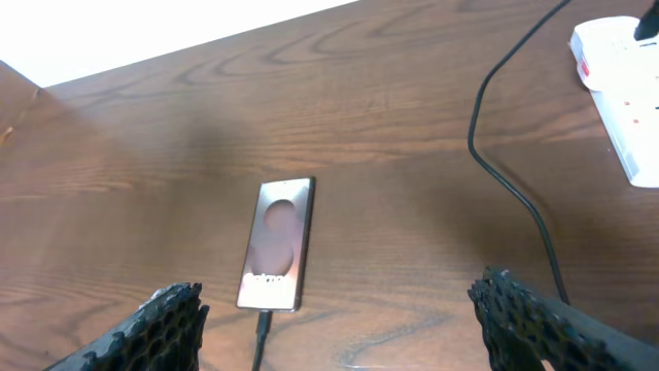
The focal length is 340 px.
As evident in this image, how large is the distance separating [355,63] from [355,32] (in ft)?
0.25

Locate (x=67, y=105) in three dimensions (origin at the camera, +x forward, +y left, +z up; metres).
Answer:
(0.775, 0.607, 0.184)

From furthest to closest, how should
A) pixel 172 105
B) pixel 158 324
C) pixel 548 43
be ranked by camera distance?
pixel 172 105
pixel 548 43
pixel 158 324

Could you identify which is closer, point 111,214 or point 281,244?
point 281,244

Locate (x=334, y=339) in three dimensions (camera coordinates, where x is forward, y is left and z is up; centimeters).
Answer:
(33.1, -0.8, -15.5)

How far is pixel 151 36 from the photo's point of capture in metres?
0.70

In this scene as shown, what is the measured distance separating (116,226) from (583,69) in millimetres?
654

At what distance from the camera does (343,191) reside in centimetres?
41.4

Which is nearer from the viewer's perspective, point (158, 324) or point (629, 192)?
point (158, 324)

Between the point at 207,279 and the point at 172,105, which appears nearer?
the point at 207,279

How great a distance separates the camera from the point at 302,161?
18.07 inches

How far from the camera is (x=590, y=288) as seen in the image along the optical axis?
11.21 inches

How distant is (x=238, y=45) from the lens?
2.165 feet

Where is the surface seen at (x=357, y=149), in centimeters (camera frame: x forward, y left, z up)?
(43.8, -4.1, 4.5)

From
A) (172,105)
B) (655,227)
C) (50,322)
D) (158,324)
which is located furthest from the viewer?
(172,105)

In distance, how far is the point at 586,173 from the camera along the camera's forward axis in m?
0.33

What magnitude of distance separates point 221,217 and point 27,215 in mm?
435

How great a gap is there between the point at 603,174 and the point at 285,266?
340 millimetres

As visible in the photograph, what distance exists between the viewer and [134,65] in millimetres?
765

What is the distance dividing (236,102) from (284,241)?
292mm

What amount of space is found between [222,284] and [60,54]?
29.70 inches

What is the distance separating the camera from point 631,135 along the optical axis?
0.31m

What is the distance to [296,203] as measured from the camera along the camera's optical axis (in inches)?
16.51
